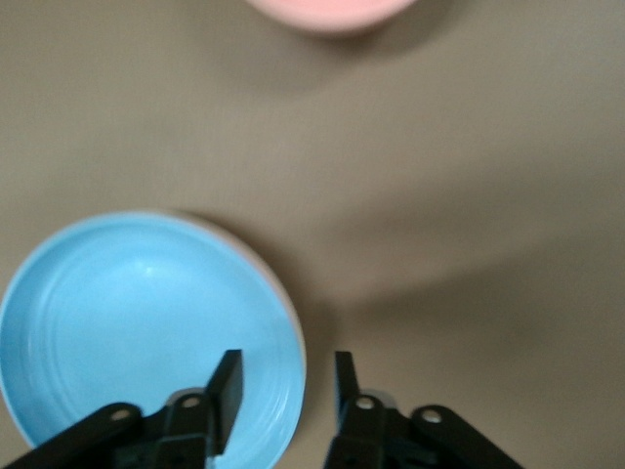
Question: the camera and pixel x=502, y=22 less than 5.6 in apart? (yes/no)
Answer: no

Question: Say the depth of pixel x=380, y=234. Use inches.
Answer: 9.9 in

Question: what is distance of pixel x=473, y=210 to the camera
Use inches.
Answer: 9.6 in

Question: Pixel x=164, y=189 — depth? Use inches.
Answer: 10.3 in

